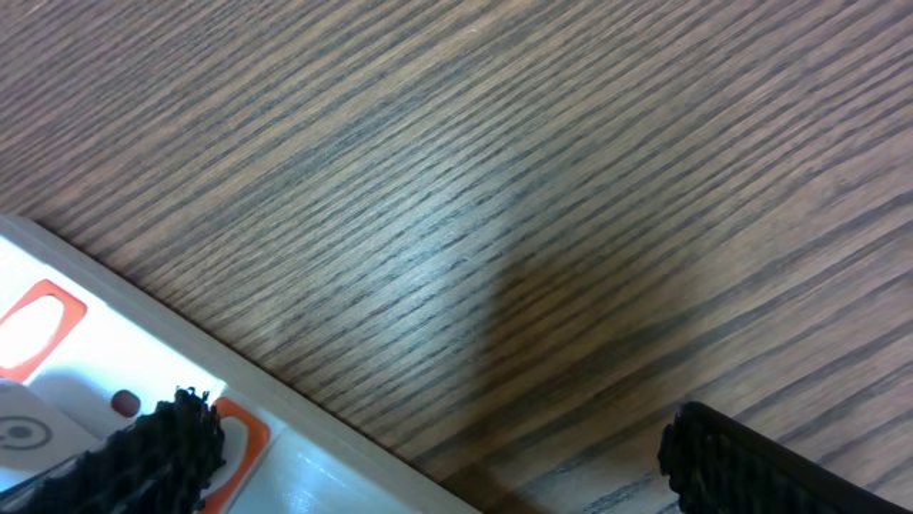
Question: What side-to-side motion aligns the claw with the socket at (99, 393)?
Answer: Something like 3.1 inches to the left.

Question: Along the direction of approach, how far does the orange-red switch at (30, 321) lie ahead of the tips?
Answer: The orange-red switch at (30, 321) is 0.7 inches ahead.

Question: Which direction along the image's vertical axis must the gripper shift to point at the orange-red switch at (30, 321)?
Answer: The answer is up.

Question: find the forward offset of the socket at (99, 393) from the fingertips along the gripper's pointing direction
Answer: About 0.3 inches, forward only.

Question: left or right of the gripper, the orange-red switch at (30, 321)?
Answer: The answer is left.

